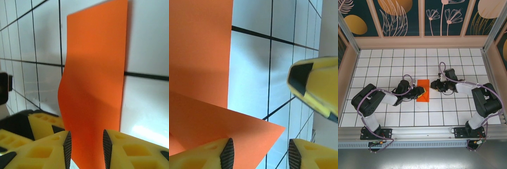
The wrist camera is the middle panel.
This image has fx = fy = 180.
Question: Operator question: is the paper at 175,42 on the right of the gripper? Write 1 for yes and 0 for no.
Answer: 0

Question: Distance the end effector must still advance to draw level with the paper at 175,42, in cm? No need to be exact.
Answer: 3

